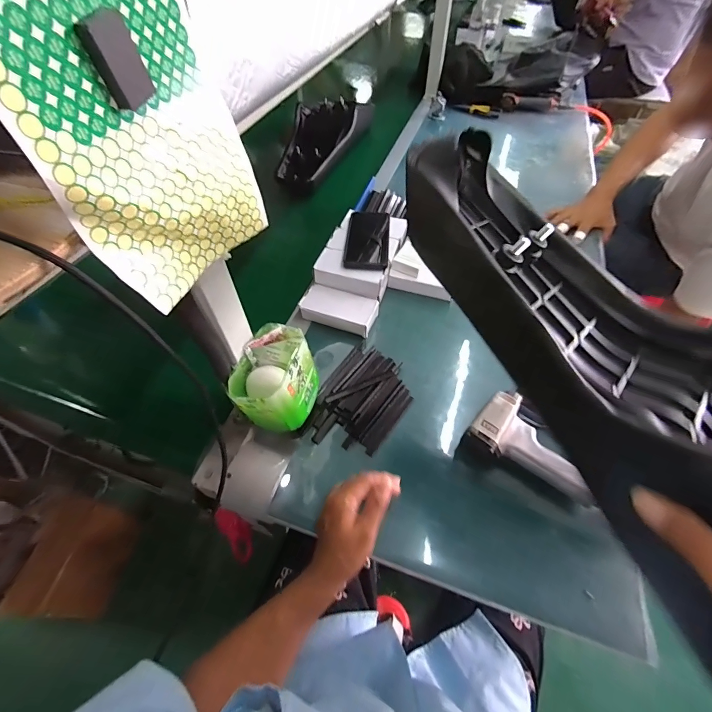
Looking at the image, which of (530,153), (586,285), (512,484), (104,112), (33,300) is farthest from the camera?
(530,153)

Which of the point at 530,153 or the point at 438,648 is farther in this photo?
the point at 530,153

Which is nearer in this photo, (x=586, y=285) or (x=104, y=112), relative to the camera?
(x=104, y=112)

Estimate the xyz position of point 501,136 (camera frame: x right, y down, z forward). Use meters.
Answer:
(0.458, -0.693, 1.111)

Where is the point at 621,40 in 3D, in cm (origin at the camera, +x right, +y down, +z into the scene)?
(132.0, -156.8, 175.1)

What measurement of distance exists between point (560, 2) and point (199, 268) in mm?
2728

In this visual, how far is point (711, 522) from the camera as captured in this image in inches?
7.55

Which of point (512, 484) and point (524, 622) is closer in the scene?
point (512, 484)

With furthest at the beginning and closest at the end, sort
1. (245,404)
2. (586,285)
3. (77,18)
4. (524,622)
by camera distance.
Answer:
(524,622)
(245,404)
(586,285)
(77,18)

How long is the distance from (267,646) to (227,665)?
3.8 centimetres

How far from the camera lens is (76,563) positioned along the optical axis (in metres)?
0.862

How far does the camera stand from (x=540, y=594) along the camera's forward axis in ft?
1.336

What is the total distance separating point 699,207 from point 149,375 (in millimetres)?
1267

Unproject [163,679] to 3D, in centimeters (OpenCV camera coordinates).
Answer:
(-17.2, 28.9, 31.5)

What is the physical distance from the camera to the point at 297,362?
0.419 meters

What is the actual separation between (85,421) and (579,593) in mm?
1096

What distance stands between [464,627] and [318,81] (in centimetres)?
291.0

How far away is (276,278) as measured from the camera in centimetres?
111.0

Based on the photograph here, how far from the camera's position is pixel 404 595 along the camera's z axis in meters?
0.988

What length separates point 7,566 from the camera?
36.09 inches

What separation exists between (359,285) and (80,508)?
877mm

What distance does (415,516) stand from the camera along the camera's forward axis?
528mm

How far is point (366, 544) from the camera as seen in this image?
1.180ft
